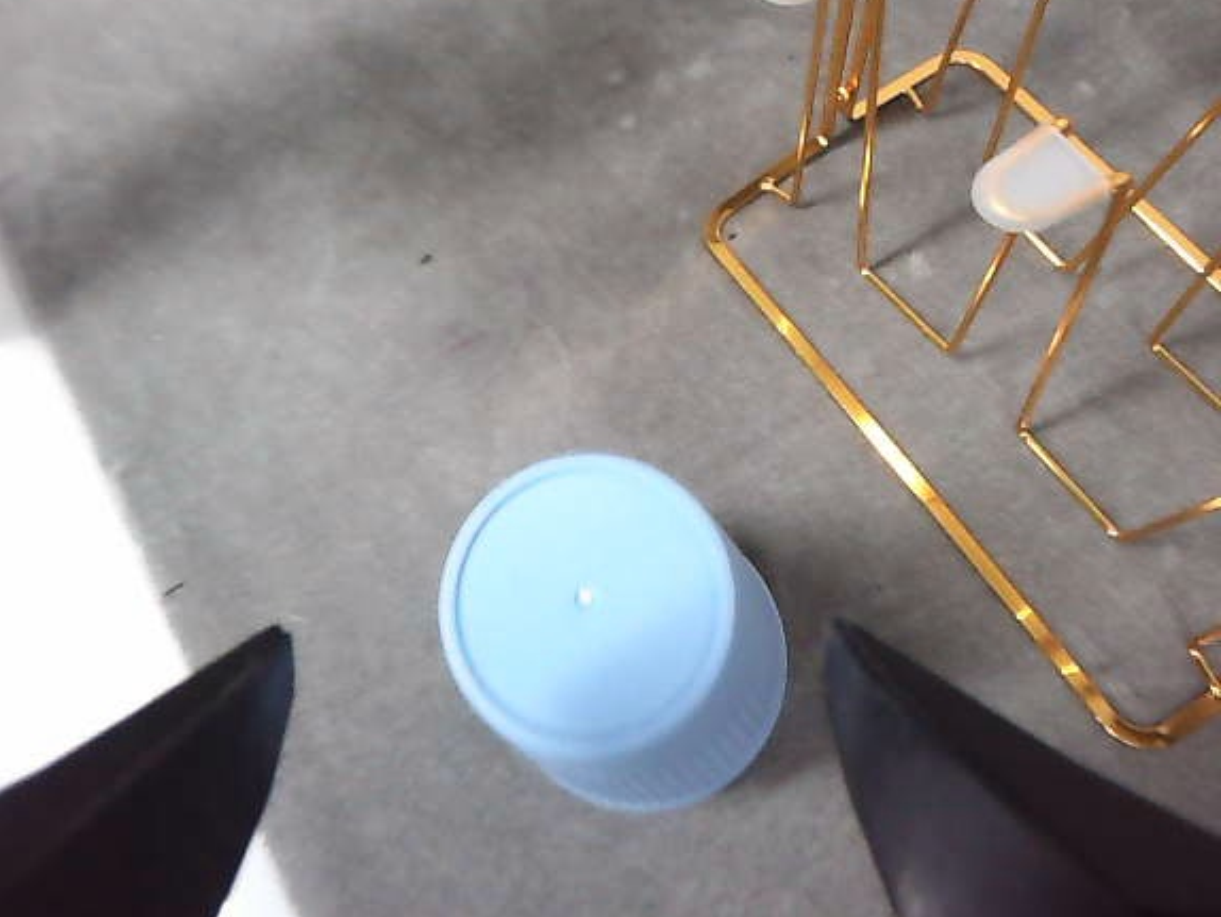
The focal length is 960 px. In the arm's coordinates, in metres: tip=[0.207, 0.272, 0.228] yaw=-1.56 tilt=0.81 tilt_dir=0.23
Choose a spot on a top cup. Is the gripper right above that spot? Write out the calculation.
Top cup: at (611, 620)
Where the gripper would land: (626, 711)
Gap right in the picture ≈ -0.003 m
Gap up in the picture ≈ 0.016 m
Picture right, in the arm's axes = (cos(yaw), sin(yaw)) = (cos(-1.56), sin(-1.56)) = (0.011, -1.000)
Picture up, in the arm's axes = (-sin(yaw), cos(yaw)) = (1.000, 0.011)
Move = gap right × picture right + gap up × picture up = -0.003 × (0.011, -1.000) + 0.016 × (1.000, 0.011) = (0.016, 0.003) m
Target = tip + move = (0.207, 0.272) + (0.016, 0.003) = (0.223, 0.275) m
Distance to move = √(0.016² + 0.003²) = 0.016 m
Lined up (within 0.02 m)? 0.016 < 0.02, so yes
